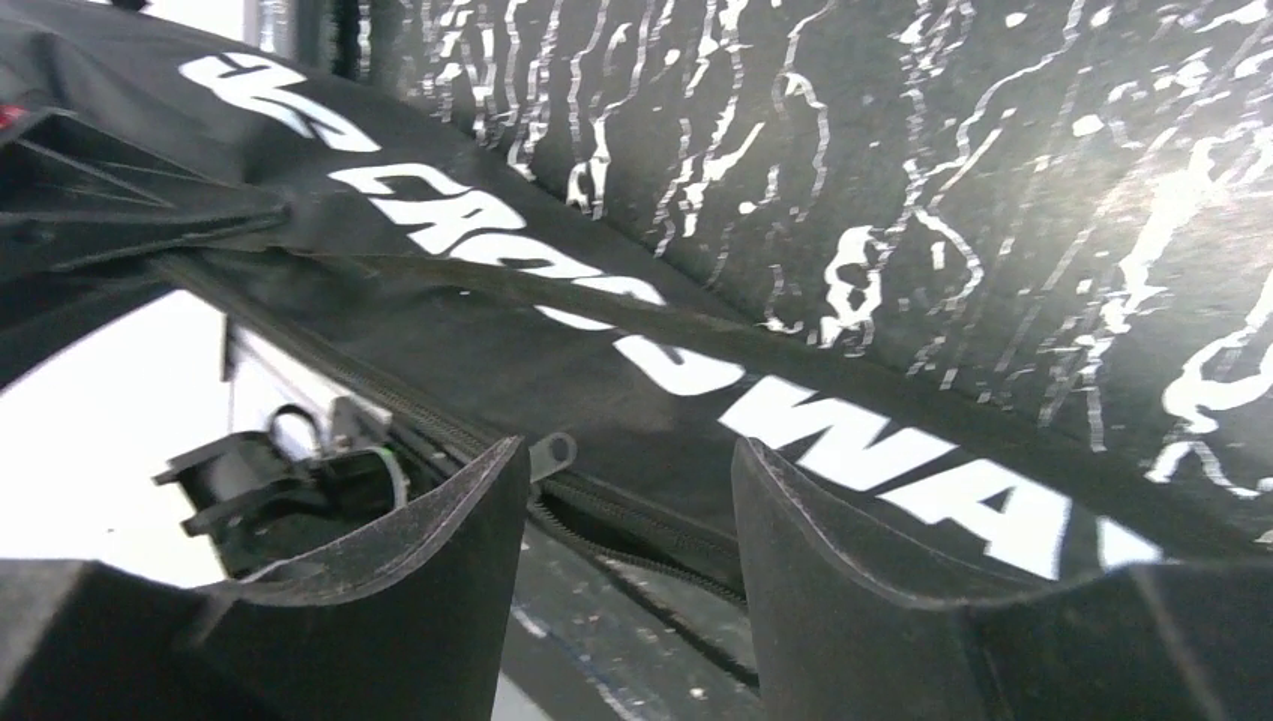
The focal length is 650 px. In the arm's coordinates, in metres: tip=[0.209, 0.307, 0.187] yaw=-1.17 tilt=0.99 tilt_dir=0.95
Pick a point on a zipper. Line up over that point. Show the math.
Zipper: pixel (466, 439)
Spot straight below the gripper: (879, 390)
Error right in the image ~ -0.067 m
Error up in the image ~ -0.004 m
Image right, in the arm's axes = (cos(yaw), sin(yaw)) = (cos(-1.17), sin(-1.17)) = (0.390, -0.921)
Image up, in the arm's axes = (-sin(yaw), cos(yaw)) = (0.921, 0.390)
Move = error right * image right + error up * image up = -0.067 * (0.390, -0.921) + (-0.004) * (0.921, 0.390) = (-0.030, 0.060) m
Target = tip + move = (0.209, 0.307) + (-0.030, 0.060) = (0.179, 0.367) m
Length of the move = sqrt((-0.030)**2 + 0.060**2) = 0.067 m
Lined up before moving (within 0.02 m)? 0.067 >= 0.02, so no
